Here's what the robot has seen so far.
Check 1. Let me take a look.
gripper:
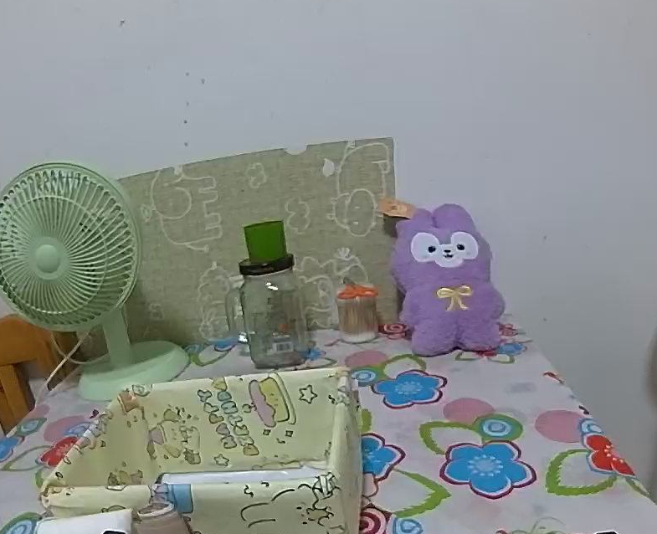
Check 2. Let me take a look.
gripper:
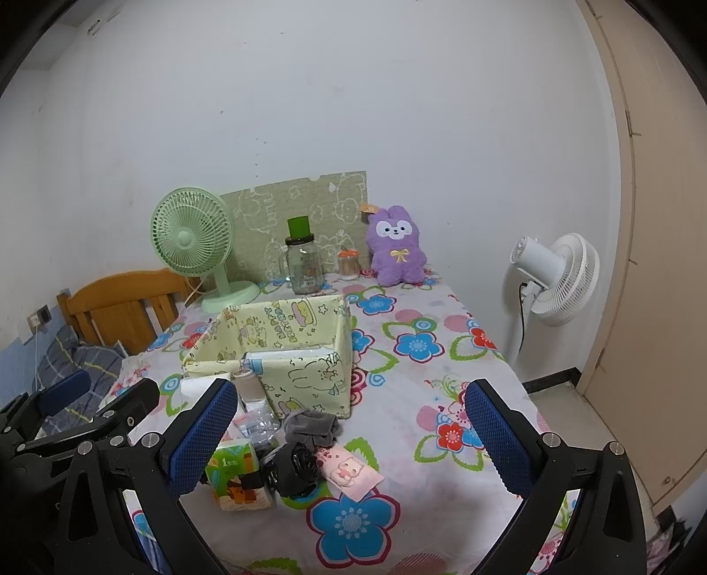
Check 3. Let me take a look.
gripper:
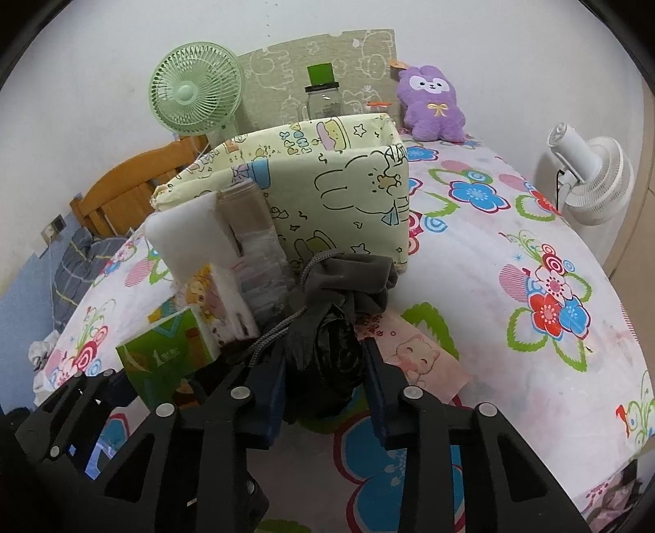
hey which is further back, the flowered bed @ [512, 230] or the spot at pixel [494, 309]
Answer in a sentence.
The farther one is the flowered bed @ [512, 230].
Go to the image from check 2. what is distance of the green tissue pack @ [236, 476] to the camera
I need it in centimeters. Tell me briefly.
Roughly 19.9 centimeters.
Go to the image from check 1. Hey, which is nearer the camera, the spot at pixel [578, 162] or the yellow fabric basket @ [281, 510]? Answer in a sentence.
The yellow fabric basket @ [281, 510] is closer to the camera.
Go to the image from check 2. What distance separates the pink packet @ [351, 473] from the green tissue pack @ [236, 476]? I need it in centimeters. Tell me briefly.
Around 11.2 centimeters, point to point.
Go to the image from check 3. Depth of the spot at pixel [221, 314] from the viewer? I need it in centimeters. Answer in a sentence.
It's 12.5 centimeters away.
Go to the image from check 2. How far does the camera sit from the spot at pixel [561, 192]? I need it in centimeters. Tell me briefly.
Estimated at 68.6 centimeters.
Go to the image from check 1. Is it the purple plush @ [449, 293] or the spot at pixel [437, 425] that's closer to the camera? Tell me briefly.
Should be the spot at pixel [437, 425].
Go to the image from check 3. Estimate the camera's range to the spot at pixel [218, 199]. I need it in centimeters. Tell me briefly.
About 14.6 centimeters from the camera.
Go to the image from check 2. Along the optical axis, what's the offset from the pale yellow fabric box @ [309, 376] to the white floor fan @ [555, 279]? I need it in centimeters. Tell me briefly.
Around 32.9 centimeters deeper.
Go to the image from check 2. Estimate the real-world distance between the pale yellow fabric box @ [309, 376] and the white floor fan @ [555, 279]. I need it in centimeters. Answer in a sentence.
It's about 71.0 centimeters.
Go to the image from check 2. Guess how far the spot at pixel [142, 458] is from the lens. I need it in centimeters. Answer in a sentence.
It's 5.2 centimeters away.
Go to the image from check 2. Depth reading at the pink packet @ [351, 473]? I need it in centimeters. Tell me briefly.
Somewhere near 23.1 centimeters.
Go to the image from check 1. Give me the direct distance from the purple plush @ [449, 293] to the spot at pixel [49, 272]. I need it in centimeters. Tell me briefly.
roughly 49.4 centimeters
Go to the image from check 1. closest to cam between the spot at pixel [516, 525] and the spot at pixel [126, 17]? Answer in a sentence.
The spot at pixel [516, 525] is in front.
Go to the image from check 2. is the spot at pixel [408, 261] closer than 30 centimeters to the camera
no
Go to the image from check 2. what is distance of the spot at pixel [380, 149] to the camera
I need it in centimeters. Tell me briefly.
Roughly 65.4 centimeters from the viewpoint.
